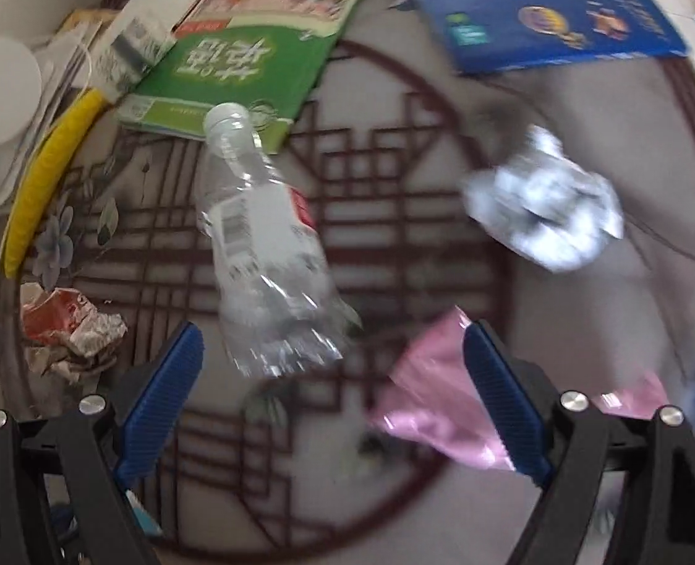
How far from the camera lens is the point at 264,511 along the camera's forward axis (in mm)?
197

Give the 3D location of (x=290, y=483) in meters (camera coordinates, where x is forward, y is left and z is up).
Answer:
(0.198, 0.031, -0.118)

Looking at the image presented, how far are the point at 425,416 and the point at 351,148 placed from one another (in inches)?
6.72

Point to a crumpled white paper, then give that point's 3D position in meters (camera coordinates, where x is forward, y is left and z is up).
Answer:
[547, 213], at (0.161, -0.095, 0.030)

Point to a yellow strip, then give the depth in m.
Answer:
[46, 176], 0.278 m

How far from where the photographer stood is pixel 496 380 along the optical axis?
0.094 m

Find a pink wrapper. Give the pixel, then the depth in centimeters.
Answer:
[454, 411], 15.9 centimeters

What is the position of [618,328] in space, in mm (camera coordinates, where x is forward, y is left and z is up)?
(181, -157, -34)

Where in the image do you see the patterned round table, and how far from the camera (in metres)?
[399, 157], 0.232 metres

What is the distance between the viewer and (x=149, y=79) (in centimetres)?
28.5

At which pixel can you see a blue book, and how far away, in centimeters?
(541, 2), 22.9 centimeters

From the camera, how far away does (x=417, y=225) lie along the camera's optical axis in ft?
0.720

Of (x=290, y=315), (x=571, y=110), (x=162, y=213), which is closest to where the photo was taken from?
(x=290, y=315)

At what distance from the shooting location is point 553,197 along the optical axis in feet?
0.522

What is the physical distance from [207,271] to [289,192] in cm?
8.7

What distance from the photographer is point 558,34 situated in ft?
0.724

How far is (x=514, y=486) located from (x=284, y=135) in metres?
0.266

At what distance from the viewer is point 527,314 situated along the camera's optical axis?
19.5 centimetres

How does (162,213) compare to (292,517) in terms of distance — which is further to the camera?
(162,213)

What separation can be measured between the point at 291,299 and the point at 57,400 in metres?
0.249

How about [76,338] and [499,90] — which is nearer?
[76,338]

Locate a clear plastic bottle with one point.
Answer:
[269, 262]

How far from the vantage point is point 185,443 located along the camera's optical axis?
0.706ft
